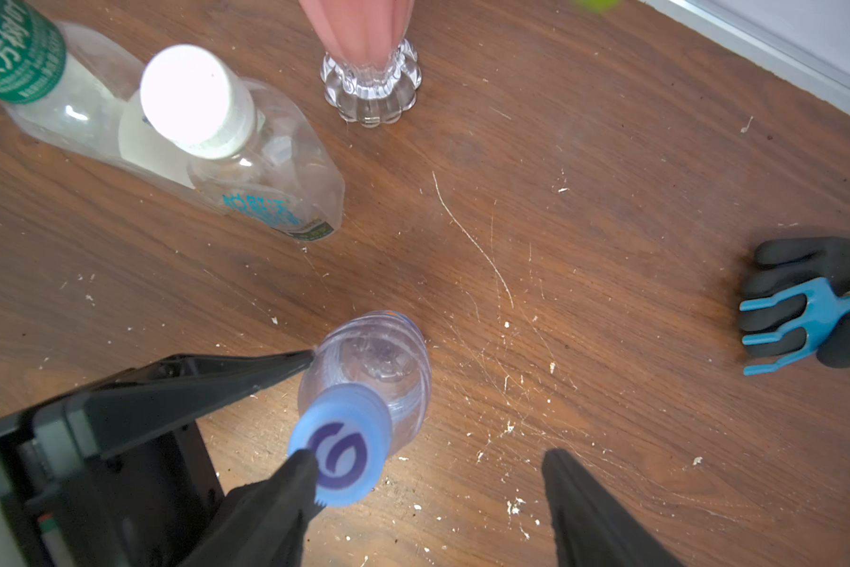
Using screen coordinates where y increases downward, is the dy needed to move a cursor from the pink vase to the blue cap at (x=343, y=428) negative or positive?
(1) positive
(2) negative
(1) positive
With one ping from a sonar on the camera, would it pick up the echo off the blue cap at (x=343, y=428) after the one off the pink vase?
(1) yes
(2) no
(2) no
Seen from the wrist camera, if the pink vase were carried over to a box held by the gripper, which way would the pink vase move, right or left?
(1) left
(2) right
(2) right
Is the statement 'the pink vase is to the right of the gripper, as the camera sees it' true or false?
(1) false
(2) true
(1) false
